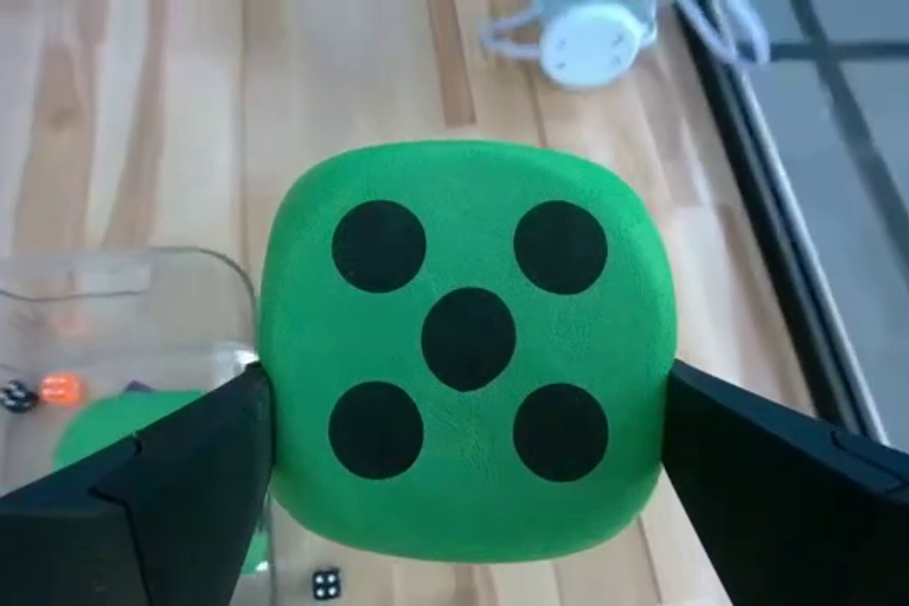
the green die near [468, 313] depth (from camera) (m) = 0.10
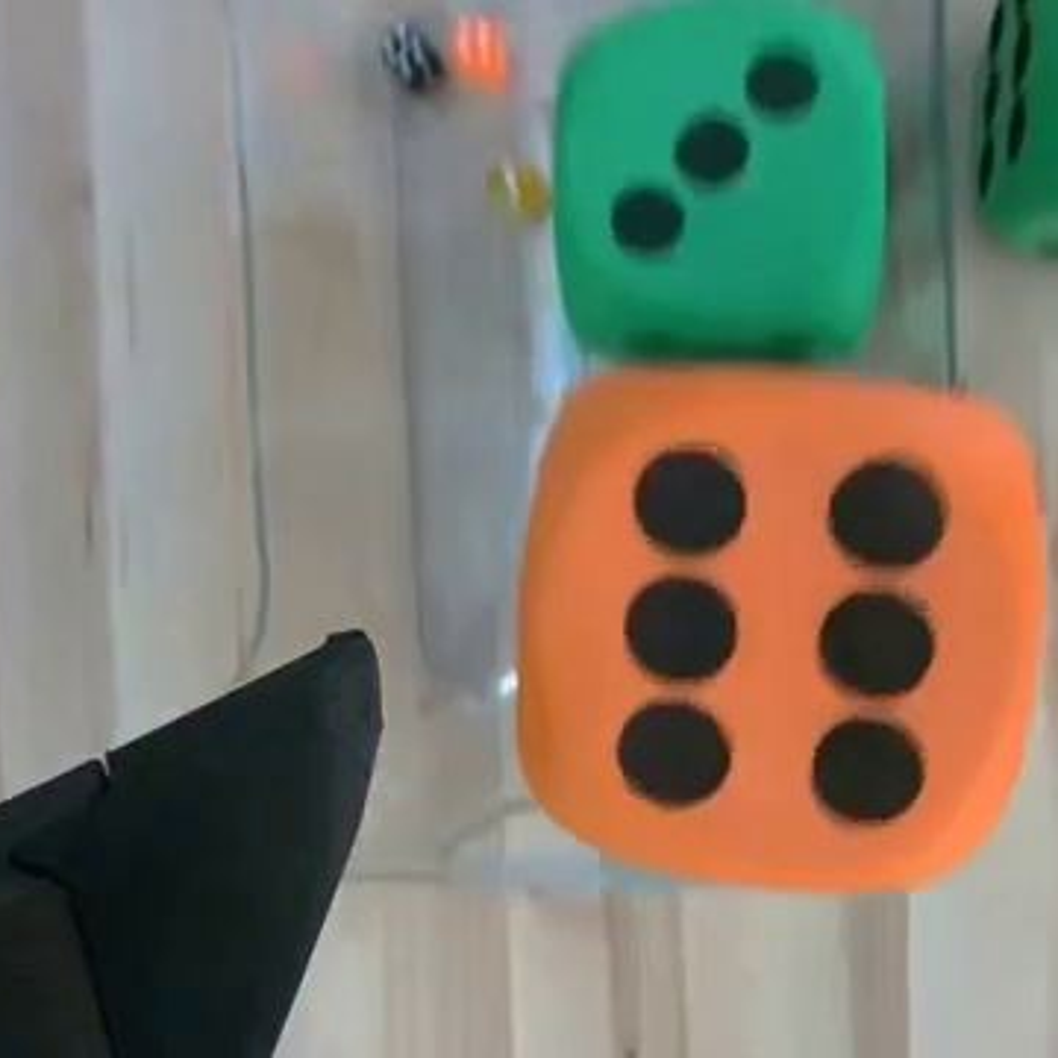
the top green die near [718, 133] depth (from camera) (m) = 0.22
